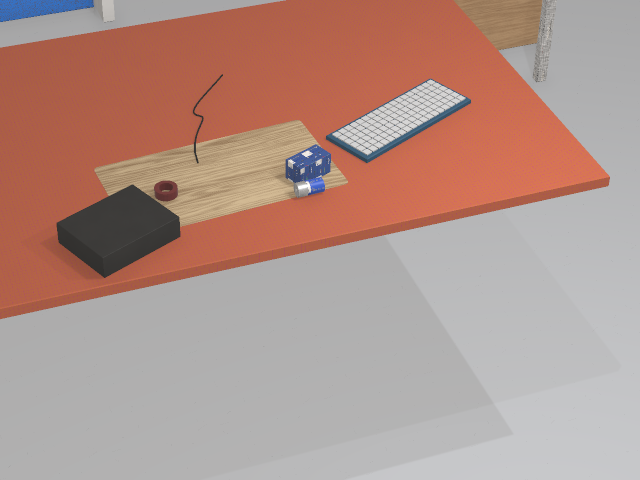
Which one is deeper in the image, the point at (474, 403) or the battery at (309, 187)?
point at (474, 403)
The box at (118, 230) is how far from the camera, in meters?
2.98
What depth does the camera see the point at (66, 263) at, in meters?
2.98
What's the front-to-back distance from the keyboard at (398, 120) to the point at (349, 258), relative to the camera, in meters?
1.11
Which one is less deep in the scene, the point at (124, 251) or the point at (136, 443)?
point at (124, 251)
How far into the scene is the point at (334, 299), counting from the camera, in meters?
4.33
